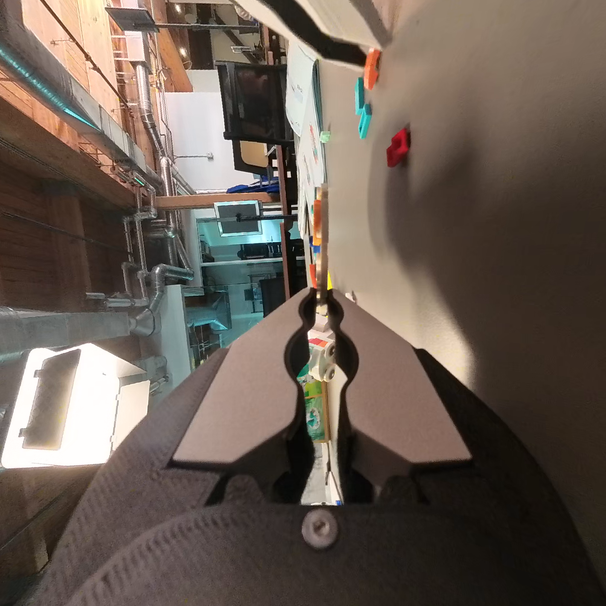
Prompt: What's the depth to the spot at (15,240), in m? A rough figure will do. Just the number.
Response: 3.5

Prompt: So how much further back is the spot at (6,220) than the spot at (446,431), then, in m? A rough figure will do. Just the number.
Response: 3.3

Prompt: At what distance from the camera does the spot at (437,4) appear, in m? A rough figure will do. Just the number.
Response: 0.1

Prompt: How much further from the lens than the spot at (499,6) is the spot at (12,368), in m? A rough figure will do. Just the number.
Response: 2.9

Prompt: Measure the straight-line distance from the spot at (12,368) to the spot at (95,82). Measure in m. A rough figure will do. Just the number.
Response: 4.1

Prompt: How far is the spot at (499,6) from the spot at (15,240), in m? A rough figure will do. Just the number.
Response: 4.6

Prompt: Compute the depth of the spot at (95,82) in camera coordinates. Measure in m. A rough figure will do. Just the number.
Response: 4.7

